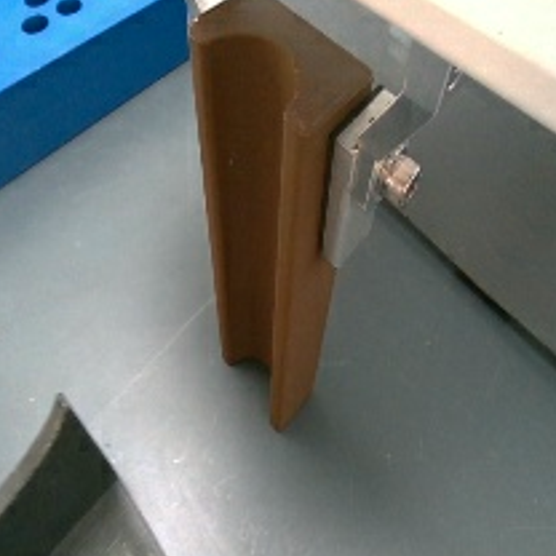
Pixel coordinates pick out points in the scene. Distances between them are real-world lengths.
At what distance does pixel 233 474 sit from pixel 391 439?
3.30 inches

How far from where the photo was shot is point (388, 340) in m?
0.25

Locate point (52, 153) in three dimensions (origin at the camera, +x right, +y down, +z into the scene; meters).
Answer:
(-0.167, -0.069, 0.299)

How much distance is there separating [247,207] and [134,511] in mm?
122

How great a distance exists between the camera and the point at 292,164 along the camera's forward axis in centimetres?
10.6

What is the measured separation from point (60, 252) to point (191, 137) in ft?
0.37

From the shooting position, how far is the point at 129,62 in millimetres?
311

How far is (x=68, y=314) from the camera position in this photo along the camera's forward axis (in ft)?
0.80

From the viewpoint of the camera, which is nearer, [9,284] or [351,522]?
[351,522]

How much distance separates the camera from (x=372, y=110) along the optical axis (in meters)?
0.11

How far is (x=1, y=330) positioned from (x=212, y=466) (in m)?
0.14

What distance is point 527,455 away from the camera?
22.5cm

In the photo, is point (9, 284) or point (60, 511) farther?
point (9, 284)

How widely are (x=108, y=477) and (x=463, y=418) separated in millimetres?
185

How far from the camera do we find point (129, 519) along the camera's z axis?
194 millimetres

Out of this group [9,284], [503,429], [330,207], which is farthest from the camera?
[9,284]

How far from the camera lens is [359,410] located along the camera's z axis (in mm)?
230

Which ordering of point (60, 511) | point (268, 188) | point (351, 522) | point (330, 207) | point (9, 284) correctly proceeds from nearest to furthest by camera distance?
point (330, 207)
point (268, 188)
point (60, 511)
point (351, 522)
point (9, 284)

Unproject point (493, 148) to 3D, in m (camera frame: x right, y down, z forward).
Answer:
(0.129, -0.059, 0.251)

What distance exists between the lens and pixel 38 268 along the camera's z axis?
25.7 cm

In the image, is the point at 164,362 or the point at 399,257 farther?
the point at 399,257

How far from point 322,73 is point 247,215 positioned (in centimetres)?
6.5

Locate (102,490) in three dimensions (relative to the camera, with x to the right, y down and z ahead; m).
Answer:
(-0.083, 0.075, 0.196)
